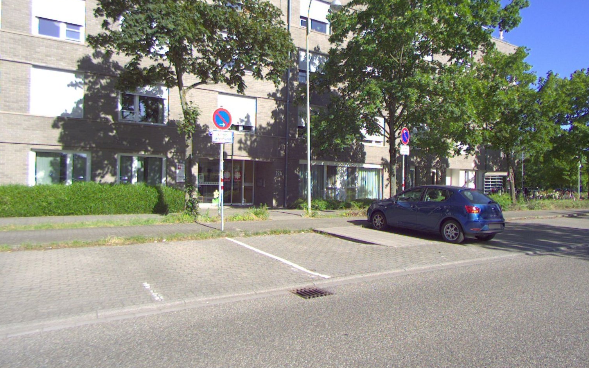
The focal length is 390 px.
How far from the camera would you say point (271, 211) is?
14.4 metres

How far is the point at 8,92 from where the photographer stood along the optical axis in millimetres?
13651

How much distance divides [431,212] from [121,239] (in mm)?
7772

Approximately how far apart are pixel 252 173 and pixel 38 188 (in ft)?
36.6

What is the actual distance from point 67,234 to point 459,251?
8.56 metres

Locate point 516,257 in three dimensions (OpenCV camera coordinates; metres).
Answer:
(4.57, 1.46, 8.14)

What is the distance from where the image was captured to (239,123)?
1896 centimetres

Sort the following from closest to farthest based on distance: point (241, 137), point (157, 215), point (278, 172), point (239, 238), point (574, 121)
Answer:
point (239, 238) < point (157, 215) < point (241, 137) < point (278, 172) < point (574, 121)

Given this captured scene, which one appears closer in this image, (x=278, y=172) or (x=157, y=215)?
(x=157, y=215)

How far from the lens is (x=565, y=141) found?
25815 millimetres

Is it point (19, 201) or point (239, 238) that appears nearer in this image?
point (239, 238)

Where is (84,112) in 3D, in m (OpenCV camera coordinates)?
(-8.41, -2.75, 15.05)

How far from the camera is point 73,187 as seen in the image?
12233mm

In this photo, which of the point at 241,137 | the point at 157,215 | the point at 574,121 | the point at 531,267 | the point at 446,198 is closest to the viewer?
the point at 531,267

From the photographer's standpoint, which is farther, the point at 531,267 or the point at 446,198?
the point at 446,198

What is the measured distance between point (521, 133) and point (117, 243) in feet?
68.9

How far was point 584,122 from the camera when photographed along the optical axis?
27.3 m

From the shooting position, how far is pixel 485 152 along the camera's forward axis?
3003 centimetres

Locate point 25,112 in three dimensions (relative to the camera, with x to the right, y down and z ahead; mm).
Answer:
(-10003, -2561, 13933)

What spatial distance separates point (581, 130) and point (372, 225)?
64.0 ft

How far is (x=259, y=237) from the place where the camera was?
31.3ft

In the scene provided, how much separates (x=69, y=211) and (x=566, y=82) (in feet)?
94.5

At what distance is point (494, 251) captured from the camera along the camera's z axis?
28.9 feet
